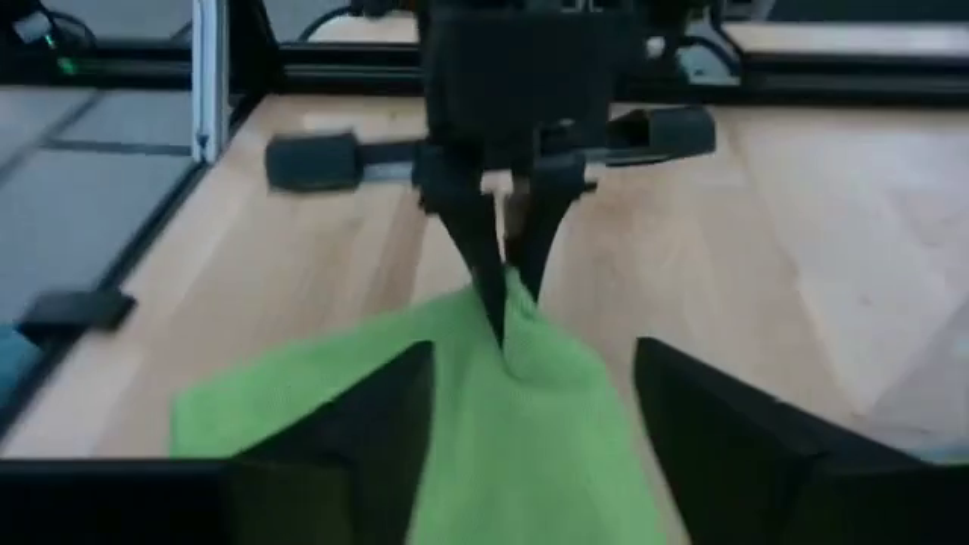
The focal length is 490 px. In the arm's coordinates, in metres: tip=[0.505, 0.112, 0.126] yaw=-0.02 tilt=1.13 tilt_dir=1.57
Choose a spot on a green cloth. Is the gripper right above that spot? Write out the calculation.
Green cloth: pixel (533, 479)
Spot straight below the gripper: (519, 539)
Offset right in the image ~ 0.008 m
Offset up in the image ~ 0.024 m
Image right, in the arm's axes = (cos(yaw), sin(yaw)) = (cos(-0.02), sin(-0.02)) = (1.000, -0.020)
Image up, in the arm's axes = (-sin(yaw), cos(yaw)) = (0.020, 1.000)
Move = offset right * image right + offset up * image up = 0.008 * (1.000, -0.020) + 0.024 * (0.020, 1.000) = (0.008, 0.024) m
Target = tip + move = (0.505, 0.112) + (0.008, 0.024) = (0.513, 0.136) m
Length of the move = sqrt(0.008**2 + 0.024**2) = 0.025 m
Lined up (within 0.02 m)? 0.025 >= 0.02, so no
